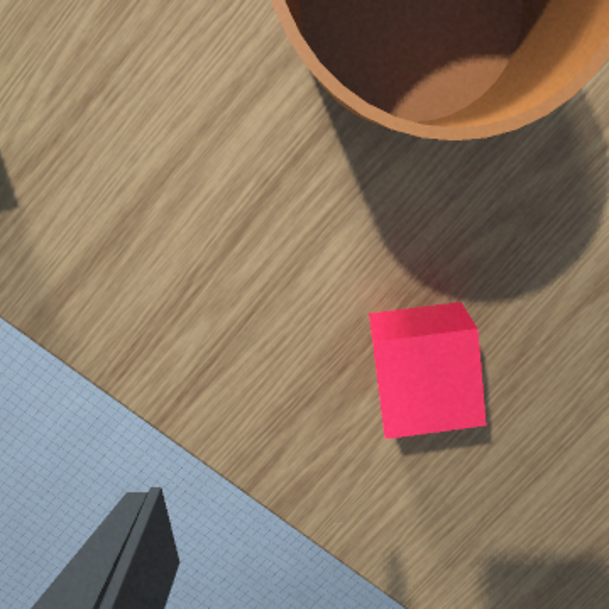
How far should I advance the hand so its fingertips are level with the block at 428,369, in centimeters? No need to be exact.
14 cm.
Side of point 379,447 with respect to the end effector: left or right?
Left.
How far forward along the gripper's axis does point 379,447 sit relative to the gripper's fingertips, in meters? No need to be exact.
0.17 m.
